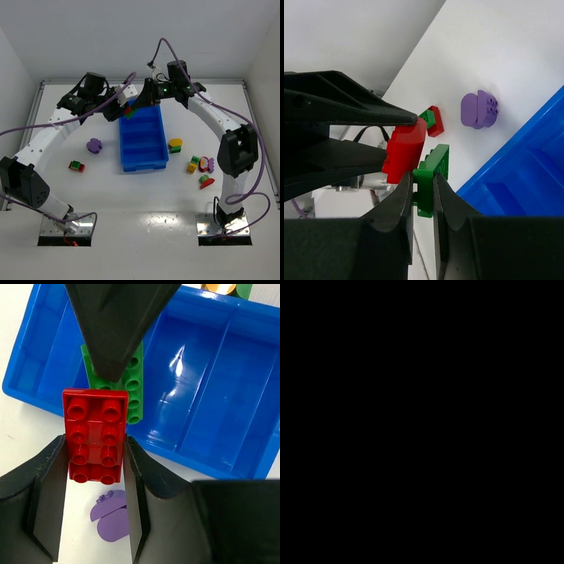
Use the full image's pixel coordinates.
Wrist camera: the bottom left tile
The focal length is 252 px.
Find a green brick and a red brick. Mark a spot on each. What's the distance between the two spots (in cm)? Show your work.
Green brick: at (134, 387), depth ≈ 13.6 cm
Red brick: at (95, 435), depth ≈ 13.3 cm
Gap across the image ≈ 3.3 cm
Depth gap = 13.6 - 13.3 = 0.3 cm
Distance = √(gap across the image² + depth gap²) = √(3.3² + 0.3²) = 3.3 cm
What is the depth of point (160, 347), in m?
0.38
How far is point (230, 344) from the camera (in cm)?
35.2
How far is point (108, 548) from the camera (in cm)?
39.8
